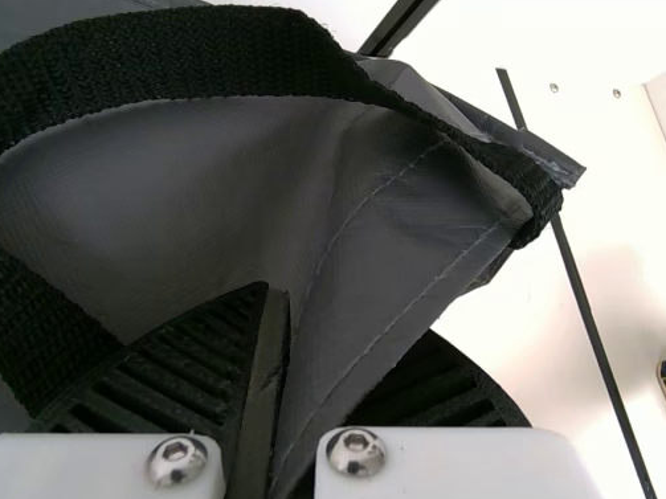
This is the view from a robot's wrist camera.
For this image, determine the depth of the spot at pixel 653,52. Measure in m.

0.656 meters

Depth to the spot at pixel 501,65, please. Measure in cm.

59.4 centimeters

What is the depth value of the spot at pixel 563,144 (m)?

0.610 meters

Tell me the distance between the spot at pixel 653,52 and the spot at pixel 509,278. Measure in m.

0.401 meters

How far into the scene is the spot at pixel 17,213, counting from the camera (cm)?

18.9 centimeters

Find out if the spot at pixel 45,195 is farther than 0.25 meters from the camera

no

